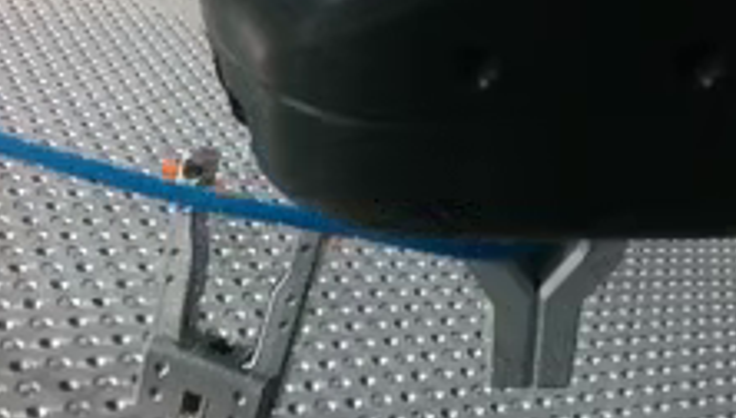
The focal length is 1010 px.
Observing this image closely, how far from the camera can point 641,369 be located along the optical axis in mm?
533

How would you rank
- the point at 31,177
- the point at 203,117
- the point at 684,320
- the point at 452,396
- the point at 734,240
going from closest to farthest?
1. the point at 452,396
2. the point at 31,177
3. the point at 684,320
4. the point at 203,117
5. the point at 734,240

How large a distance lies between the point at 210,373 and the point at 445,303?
0.321 meters

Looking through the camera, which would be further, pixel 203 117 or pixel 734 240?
pixel 734 240

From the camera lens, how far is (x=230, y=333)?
1.513 ft

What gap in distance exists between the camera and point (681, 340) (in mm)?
579

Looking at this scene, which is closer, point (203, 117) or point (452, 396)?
point (452, 396)

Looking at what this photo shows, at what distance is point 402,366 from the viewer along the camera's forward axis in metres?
0.474

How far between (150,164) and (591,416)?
28.7cm

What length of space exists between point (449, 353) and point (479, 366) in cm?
1.7

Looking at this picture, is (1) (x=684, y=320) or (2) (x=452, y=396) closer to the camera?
(2) (x=452, y=396)

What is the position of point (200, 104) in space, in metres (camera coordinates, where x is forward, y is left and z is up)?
(0.694, 0.111, 0.069)

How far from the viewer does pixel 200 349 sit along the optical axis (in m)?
0.230

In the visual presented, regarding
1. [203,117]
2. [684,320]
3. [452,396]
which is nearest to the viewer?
[452,396]

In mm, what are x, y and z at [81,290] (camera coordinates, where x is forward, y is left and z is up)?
(461, 127, -37)

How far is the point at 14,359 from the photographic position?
1.326ft

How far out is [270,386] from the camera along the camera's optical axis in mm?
228

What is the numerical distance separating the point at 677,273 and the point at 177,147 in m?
0.335

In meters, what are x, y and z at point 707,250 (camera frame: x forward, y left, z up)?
(0.720, -0.248, -0.029)

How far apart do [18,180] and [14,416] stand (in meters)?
0.189

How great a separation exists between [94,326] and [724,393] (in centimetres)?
33.0

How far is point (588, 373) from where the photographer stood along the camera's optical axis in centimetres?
51.6

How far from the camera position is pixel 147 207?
0.545m
